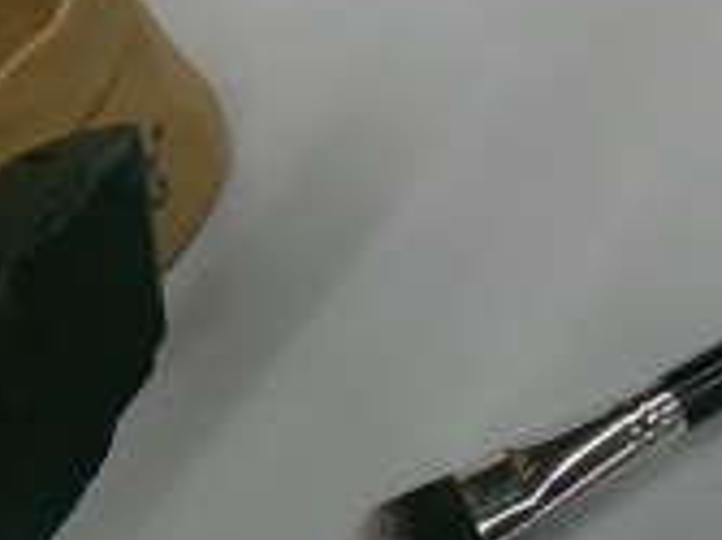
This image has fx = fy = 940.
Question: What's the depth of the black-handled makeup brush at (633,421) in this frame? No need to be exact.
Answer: 0.18 metres

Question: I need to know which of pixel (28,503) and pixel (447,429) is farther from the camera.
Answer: pixel (447,429)

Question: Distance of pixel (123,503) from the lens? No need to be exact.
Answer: 0.20 metres

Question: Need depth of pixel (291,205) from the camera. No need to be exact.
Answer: 0.22 metres

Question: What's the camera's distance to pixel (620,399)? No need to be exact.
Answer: 0.19 metres

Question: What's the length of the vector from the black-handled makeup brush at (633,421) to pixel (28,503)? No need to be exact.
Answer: 0.13 metres

